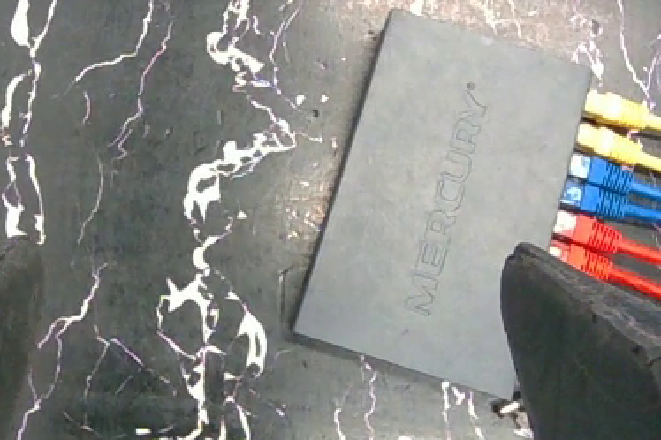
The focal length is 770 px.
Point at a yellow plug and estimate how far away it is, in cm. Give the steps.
Pixel: (612, 110)
Opposite edges: (585, 103), (649, 119)
Apparent size = √((649 - 585)² + (119 - 103)²) = 66 px
Actual size ≈ 3.2 cm
Depth = focal length × actual size / apparent size = 770 × 3.2 / 66 = 37.3 cm
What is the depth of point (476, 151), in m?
0.350
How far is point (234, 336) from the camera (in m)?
0.357
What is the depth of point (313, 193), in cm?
37.0
